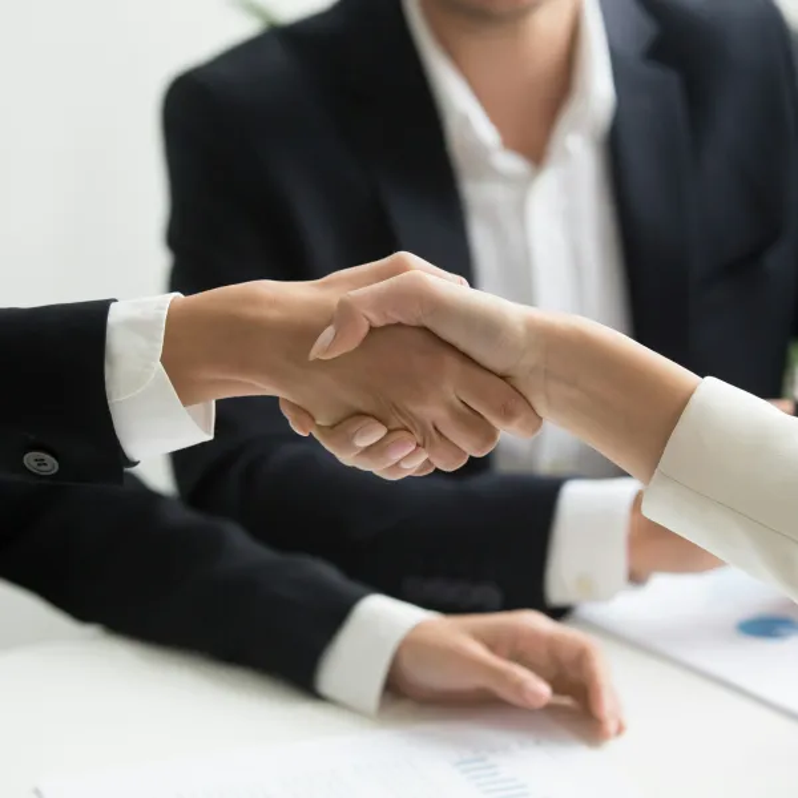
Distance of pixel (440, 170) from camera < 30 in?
no
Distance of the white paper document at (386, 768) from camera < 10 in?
no
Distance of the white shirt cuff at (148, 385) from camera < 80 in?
yes
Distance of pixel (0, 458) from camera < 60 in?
yes
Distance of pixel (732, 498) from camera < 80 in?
yes
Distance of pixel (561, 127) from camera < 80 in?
yes
